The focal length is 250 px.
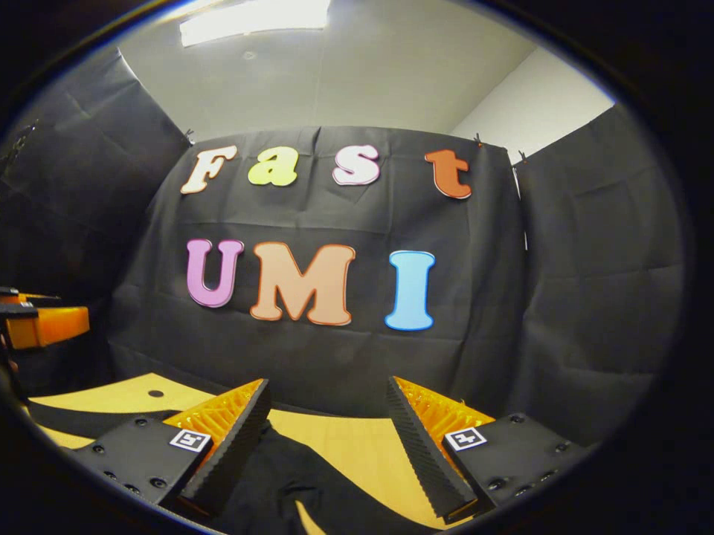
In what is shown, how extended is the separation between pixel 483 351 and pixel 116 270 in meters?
1.683

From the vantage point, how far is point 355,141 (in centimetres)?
103.8

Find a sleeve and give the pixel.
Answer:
[300,482]

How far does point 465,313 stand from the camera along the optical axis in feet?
2.608

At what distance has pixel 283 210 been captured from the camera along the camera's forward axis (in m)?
0.933

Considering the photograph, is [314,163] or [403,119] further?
[403,119]

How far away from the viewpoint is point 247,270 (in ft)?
2.823

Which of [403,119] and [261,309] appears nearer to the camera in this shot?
[261,309]

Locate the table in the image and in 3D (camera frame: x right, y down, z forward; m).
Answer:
[155,393], at (-0.659, 0.464, 0.493)

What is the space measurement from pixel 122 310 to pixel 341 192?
1.276 meters

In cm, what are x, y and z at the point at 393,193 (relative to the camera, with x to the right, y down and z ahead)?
(15.3, -33.7, 93.6)

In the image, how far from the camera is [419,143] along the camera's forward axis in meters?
1.036

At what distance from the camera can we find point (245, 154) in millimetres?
1032

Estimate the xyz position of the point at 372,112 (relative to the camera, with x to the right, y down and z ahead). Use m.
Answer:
(0.221, -1.744, 1.969)

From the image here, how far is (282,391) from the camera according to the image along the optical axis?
0.741m

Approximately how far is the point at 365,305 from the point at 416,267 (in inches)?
9.30

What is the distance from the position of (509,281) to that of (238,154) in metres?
1.405

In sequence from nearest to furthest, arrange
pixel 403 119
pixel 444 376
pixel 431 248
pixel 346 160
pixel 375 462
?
pixel 375 462 < pixel 444 376 < pixel 431 248 < pixel 346 160 < pixel 403 119

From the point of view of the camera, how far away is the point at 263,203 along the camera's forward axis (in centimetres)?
94.6
